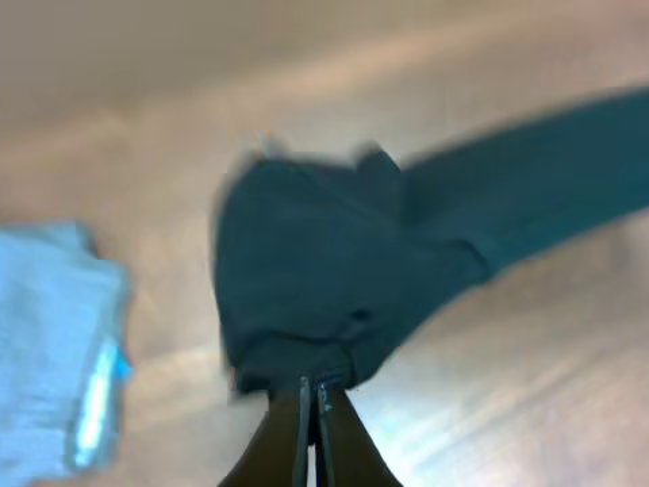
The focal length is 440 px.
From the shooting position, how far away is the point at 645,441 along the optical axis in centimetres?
50.5

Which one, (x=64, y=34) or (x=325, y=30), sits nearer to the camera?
(x=64, y=34)

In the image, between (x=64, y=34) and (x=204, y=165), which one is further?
(x=204, y=165)

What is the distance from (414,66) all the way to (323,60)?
14.0 cm

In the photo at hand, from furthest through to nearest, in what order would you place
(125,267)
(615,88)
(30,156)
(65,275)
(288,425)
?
1. (615,88)
2. (30,156)
3. (125,267)
4. (65,275)
5. (288,425)

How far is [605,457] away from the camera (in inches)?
19.61

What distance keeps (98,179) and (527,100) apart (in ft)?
2.090

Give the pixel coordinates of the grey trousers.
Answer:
(321, 257)

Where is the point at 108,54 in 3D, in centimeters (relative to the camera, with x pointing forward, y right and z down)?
(55.1, -27.5, -24.1)

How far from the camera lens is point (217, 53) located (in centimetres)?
61.0

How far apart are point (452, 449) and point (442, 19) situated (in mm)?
628

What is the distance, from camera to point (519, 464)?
494mm

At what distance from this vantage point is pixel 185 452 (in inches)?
19.25

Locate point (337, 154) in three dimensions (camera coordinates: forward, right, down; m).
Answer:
(0.625, 0.018, -0.126)

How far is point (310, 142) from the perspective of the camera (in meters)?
0.630

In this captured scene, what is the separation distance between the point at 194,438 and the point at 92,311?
0.598 ft

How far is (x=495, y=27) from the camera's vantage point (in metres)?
0.712

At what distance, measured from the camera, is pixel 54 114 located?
611 mm
